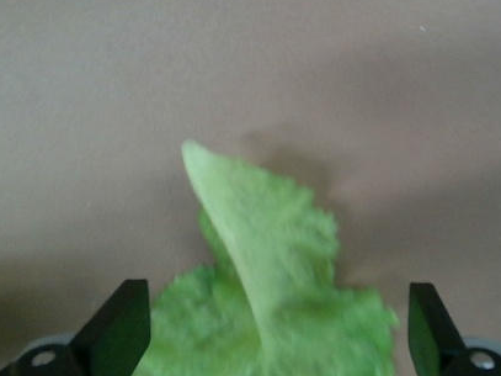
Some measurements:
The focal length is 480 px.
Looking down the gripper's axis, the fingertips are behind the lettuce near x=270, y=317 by 2 centimetres.
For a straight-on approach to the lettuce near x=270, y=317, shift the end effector 1 centimetre to the left and 2 centimetres down.
